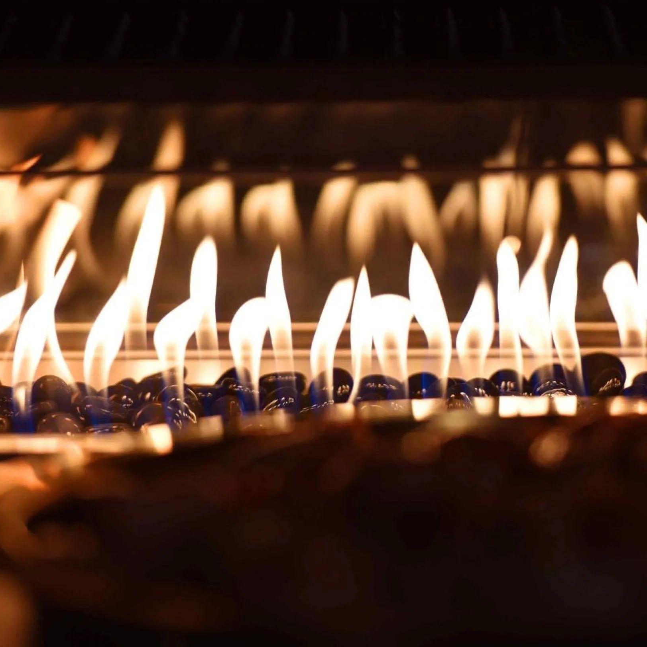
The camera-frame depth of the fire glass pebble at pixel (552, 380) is 52.0 cm.
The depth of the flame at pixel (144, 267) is 58.2 cm.
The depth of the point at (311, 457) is 37.2 cm.
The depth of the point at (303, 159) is 58.7 cm.
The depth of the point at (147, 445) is 37.9 cm.
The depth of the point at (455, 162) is 58.3 cm.
